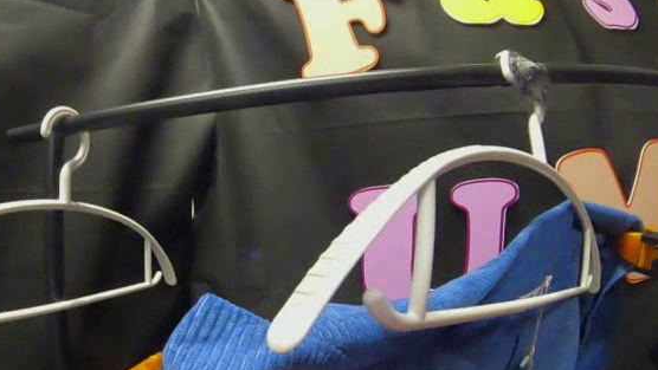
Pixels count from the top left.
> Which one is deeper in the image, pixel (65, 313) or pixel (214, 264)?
Pixel (214, 264).
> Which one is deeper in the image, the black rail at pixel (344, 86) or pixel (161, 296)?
Pixel (161, 296).
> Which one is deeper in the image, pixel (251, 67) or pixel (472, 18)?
Pixel (251, 67).
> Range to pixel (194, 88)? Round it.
78 cm.
